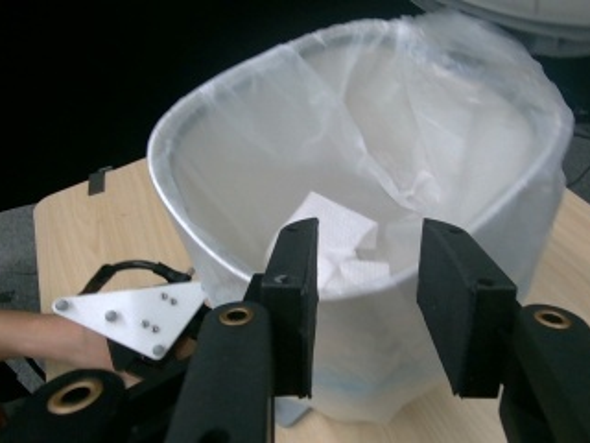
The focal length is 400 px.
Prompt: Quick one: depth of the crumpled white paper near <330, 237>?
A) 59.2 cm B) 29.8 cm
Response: B

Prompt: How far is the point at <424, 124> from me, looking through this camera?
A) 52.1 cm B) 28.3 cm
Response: B

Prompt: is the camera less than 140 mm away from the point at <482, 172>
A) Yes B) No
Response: B

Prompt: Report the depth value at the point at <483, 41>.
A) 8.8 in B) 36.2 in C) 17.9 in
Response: A

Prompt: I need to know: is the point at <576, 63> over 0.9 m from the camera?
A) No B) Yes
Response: B

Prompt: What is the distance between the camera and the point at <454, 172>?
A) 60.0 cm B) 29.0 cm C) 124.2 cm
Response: B

